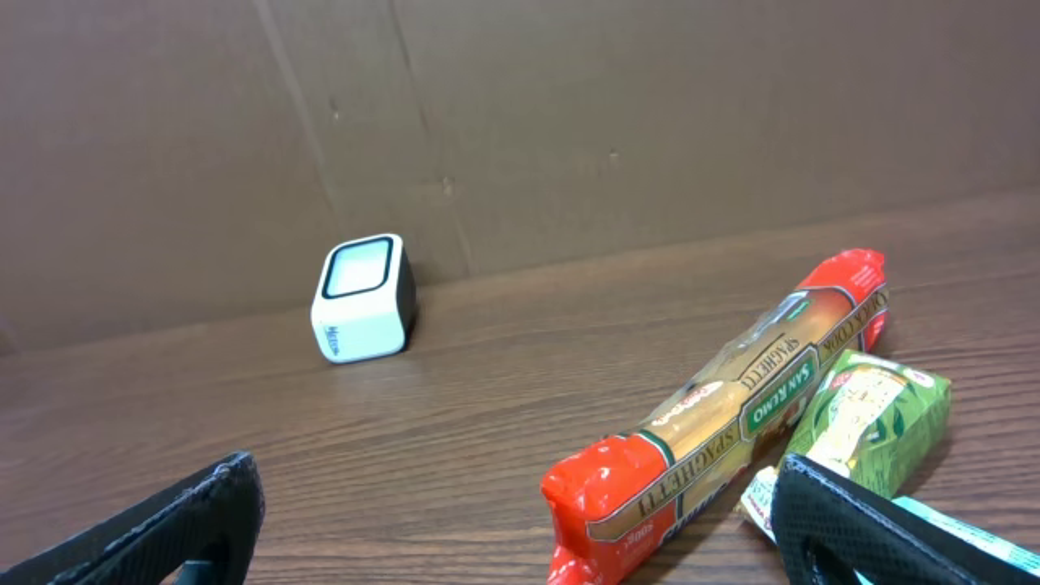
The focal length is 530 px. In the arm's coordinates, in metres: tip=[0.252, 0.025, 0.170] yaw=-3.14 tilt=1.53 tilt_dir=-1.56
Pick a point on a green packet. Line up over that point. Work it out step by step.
Green packet: pixel (871, 424)
Going straight down, the gripper lands: below the image
Offset right in the image ≈ 0.143 m
Offset up in the image ≈ 0.126 m
Image right, in the arm's axes = (cos(yaw), sin(yaw)) = (cos(-3.14), sin(-3.14)) = (-1.000, -0.002)
Image up, in the arm's axes = (-sin(yaw), cos(yaw)) = (0.002, -1.000)
Move = offset right × image right + offset up × image up = 0.143 × (-1.000, -0.002) + 0.126 × (0.002, -1.000) = (-0.143, -0.126) m
Goal = tip + move = (0.252, 0.025) + (-0.143, -0.126) = (0.109, -0.101) m
Length of the move = √((-0.143)² + (-0.126)²) = 0.191 m
Lined up already (within 0.02 m)? 0.191 ≥ 0.02, so no
